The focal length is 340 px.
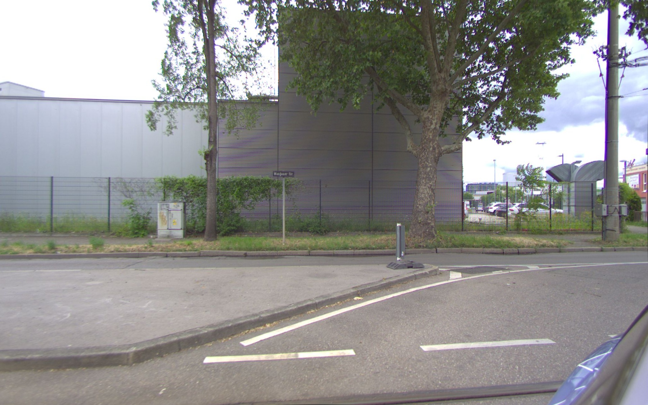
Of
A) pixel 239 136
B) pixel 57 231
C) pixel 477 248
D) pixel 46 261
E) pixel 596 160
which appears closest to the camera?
pixel 46 261

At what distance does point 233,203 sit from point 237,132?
4949 mm

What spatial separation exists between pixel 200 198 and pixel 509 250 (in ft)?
42.9

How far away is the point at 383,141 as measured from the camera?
1991 cm

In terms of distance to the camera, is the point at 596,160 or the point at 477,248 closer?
the point at 477,248

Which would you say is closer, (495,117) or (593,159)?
(495,117)

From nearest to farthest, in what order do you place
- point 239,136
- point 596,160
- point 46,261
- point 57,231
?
point 46,261 → point 57,231 → point 239,136 → point 596,160

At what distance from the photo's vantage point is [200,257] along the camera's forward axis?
1080 centimetres

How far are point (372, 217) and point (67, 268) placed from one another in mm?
14791

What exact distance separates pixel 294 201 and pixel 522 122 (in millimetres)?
13040

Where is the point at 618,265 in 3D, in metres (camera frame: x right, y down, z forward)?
(7.74, 1.67, 8.68)

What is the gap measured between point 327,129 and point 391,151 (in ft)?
13.2

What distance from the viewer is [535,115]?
17.2m

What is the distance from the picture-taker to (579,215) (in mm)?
21382

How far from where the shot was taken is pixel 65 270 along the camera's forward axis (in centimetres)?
753

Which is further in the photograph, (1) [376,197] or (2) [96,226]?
(1) [376,197]

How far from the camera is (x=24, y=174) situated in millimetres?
18482

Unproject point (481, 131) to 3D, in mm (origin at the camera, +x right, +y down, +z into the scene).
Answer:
(7082, -2844, 14669)

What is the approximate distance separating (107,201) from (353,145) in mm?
14310

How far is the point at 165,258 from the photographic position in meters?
10.4

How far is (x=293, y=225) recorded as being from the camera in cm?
1676

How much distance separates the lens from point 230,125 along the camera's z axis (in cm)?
1587

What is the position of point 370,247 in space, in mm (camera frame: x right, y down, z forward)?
(1860, 1725, 12266)
